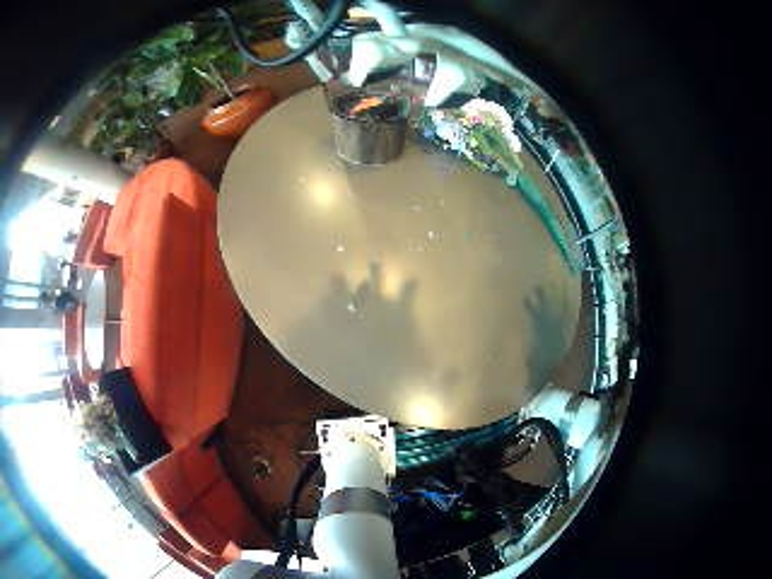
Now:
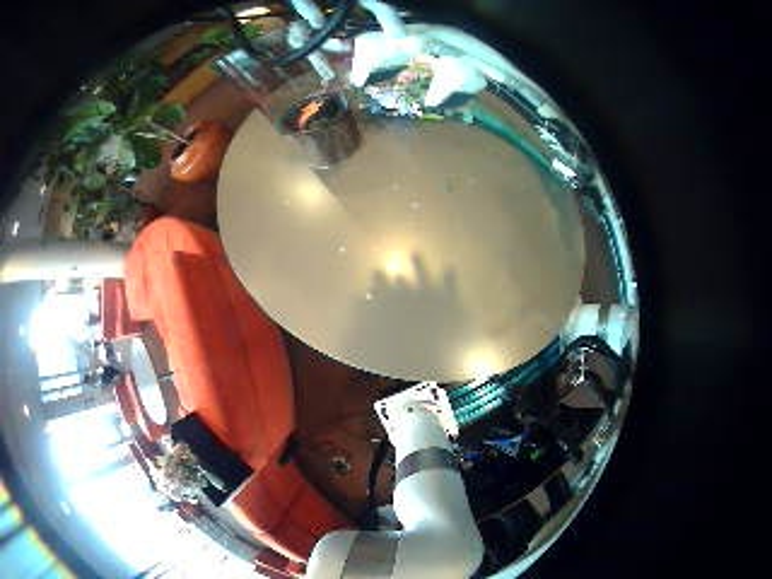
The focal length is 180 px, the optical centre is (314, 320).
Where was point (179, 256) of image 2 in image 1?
[172, 201]
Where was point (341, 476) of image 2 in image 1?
[261, 479]
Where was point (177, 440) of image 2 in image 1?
[103, 392]
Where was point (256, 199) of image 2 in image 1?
[272, 166]
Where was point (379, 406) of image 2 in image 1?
[321, 426]
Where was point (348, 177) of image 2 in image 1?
[374, 181]
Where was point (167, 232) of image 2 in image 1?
[171, 174]
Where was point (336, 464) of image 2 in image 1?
[258, 465]
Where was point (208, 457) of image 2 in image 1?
[129, 420]
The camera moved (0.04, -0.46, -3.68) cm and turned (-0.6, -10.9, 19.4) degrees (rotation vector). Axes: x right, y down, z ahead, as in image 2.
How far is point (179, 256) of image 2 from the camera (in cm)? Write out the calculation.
Match in image 1: (172, 201)
Lens distortion: too large to triangulate
Depth ≈ 67.3 cm
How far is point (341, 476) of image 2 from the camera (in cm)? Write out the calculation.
Match in image 1: (261, 479)
Lens distortion: too large to triangulate
Depth ≈ 112.6 cm
